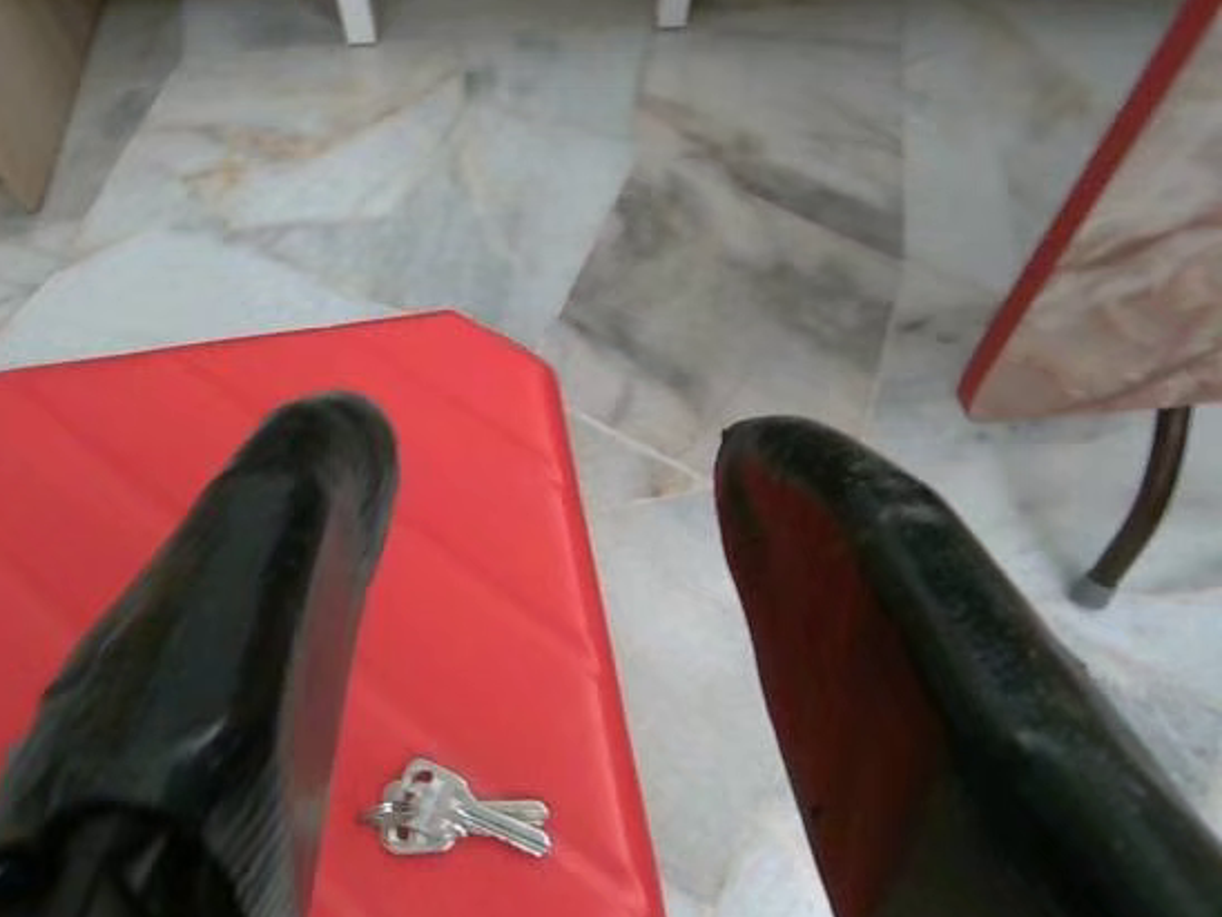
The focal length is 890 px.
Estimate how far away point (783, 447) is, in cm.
8.7
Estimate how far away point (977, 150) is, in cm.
97.5
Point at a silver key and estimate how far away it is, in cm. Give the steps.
Location: (456, 811)
Endpoints: (373, 806), (547, 808)
Span in the image = sqrt((547 - 373)^2 + (808 - 806)^2) = 174 px
True span ≈ 5.1 cm
Depth = focal length * true span / span in the image = 890 * 5.1 / 174 = 26.1 cm
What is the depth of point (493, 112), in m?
1.052
